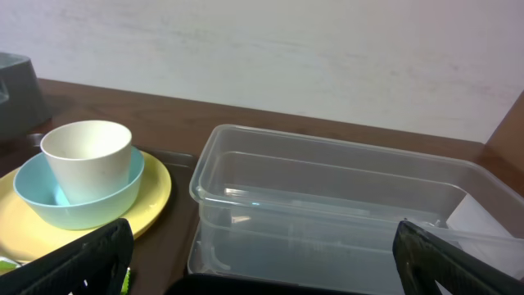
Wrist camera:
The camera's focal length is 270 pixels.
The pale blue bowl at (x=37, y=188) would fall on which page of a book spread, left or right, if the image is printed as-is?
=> left
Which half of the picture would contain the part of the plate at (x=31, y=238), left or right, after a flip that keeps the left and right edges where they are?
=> left
